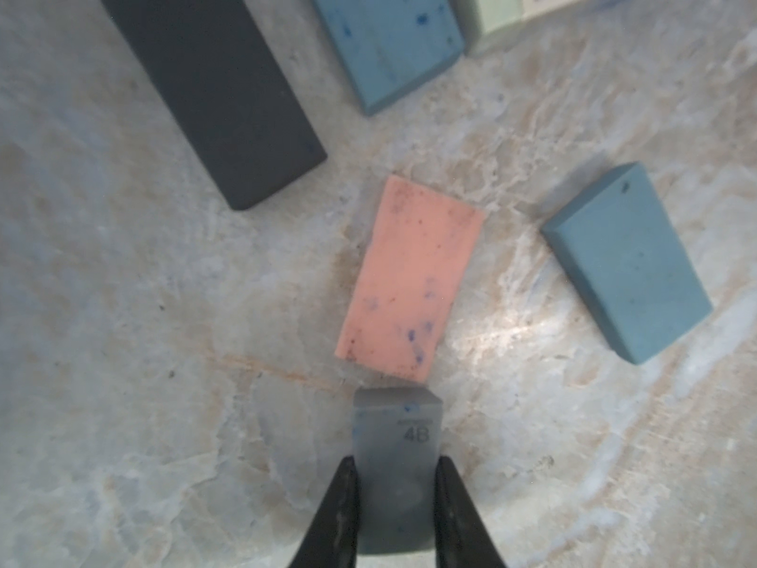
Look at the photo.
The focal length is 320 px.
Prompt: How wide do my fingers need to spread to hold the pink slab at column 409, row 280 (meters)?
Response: Probably around 0.024 m.

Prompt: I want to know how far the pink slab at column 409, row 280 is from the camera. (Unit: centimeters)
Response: I'd estimate 7.8 cm.

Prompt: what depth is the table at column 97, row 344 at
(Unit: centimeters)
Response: Roughly 8.5 cm from the viewpoint.

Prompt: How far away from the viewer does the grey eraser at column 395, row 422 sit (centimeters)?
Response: Approximately 8.4 cm.

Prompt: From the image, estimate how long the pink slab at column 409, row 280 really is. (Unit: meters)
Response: 0.044 m, roughly.

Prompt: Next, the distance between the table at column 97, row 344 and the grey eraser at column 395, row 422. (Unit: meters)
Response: Just about 0.082 m.

